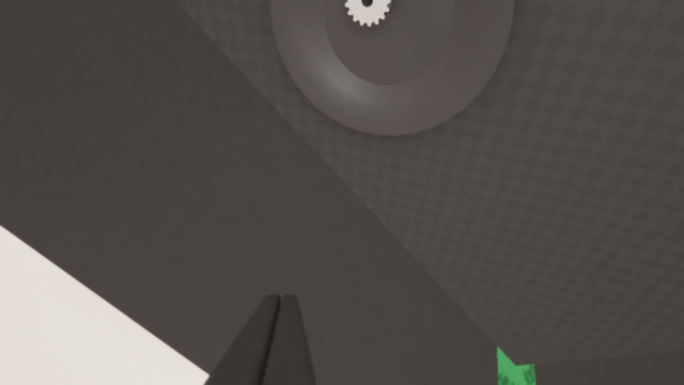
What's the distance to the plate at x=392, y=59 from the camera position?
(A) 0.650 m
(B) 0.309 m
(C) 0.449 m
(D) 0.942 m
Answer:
(B)
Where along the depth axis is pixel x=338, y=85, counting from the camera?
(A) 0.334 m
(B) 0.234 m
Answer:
(A)
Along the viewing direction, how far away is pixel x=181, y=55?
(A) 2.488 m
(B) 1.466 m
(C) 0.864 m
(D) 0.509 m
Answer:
(B)
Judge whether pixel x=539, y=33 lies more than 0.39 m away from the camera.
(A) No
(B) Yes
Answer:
(A)
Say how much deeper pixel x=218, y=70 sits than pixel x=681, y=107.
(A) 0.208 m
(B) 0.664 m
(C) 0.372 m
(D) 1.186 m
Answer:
(D)
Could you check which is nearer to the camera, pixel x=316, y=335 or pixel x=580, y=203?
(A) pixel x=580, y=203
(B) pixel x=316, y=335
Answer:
(A)
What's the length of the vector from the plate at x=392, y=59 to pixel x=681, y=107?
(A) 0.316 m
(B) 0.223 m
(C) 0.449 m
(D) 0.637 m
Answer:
(B)
